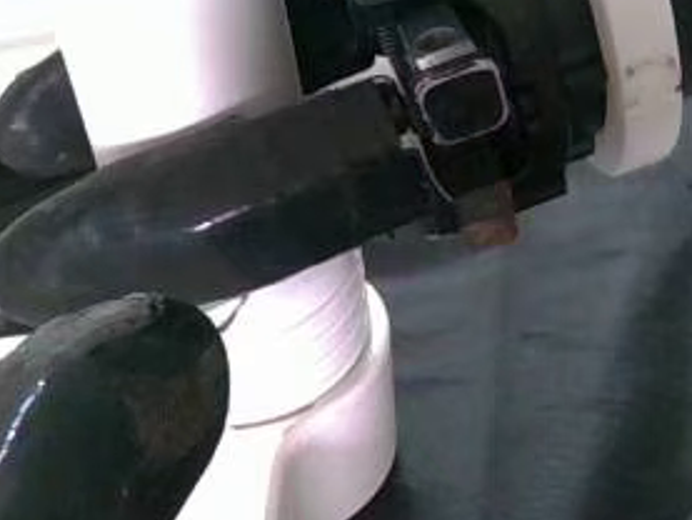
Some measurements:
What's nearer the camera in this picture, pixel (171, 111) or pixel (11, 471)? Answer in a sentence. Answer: Comparing pixel (171, 111) with pixel (11, 471), the nearer to the camera is pixel (11, 471).
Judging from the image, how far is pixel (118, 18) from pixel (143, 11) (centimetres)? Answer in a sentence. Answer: From pixel (118, 18) to pixel (143, 11) it is 0.4 centimeters.
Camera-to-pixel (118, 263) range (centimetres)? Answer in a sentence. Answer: The distance from the camera to pixel (118, 263) comes out to 14.9 centimeters.
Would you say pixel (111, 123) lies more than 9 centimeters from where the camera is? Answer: yes
